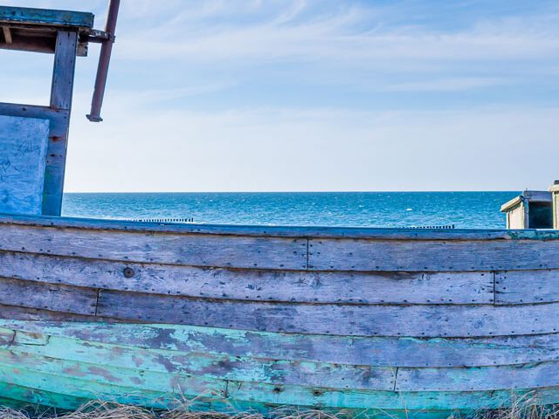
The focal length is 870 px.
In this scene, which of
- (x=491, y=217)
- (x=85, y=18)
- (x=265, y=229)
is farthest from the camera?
(x=491, y=217)

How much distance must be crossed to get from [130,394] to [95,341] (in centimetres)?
33

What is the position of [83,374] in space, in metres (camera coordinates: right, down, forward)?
(-0.96, 0.82, 4.40)

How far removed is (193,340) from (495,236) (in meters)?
1.52

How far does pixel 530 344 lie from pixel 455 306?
0.48 meters

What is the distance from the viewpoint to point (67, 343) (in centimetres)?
433

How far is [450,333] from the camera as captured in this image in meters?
4.19

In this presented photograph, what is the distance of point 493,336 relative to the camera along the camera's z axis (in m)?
4.24

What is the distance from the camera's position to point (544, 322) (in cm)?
428

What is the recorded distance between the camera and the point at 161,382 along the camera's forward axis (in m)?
4.30

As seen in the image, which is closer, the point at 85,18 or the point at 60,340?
the point at 60,340

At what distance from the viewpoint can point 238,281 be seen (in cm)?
412

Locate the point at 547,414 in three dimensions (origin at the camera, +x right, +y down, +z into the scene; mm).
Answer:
(1389, 1061, 4443)

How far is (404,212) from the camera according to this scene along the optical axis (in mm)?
75078

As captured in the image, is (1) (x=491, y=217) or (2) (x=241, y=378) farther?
(1) (x=491, y=217)

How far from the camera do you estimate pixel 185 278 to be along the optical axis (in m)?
4.13

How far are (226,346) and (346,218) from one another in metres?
54.8

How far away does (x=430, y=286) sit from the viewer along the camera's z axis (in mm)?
4126

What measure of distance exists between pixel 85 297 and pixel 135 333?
0.29 meters

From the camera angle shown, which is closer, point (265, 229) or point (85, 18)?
point (265, 229)

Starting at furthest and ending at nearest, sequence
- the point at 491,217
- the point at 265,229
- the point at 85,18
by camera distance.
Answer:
the point at 491,217 > the point at 85,18 > the point at 265,229

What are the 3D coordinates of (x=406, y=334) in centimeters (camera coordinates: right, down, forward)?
(62, 60, 417)

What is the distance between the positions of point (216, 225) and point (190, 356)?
0.67 metres
